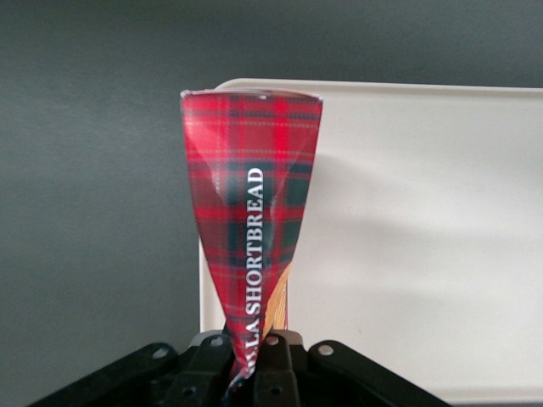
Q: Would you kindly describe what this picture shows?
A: A black gripper is holding a red tartan shortbread packet beside a pale, off-white tray on a dark grey surface.
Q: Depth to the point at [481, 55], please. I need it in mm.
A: 266 mm
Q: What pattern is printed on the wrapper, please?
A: The wrapper has a tartan plaid pattern.
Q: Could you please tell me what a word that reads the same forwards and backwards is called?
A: It is called a palindrome.
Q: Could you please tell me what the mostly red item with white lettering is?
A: It is a packet of shortbread.
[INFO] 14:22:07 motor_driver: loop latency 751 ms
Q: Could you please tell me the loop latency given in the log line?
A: The loop latency is 751 ms.
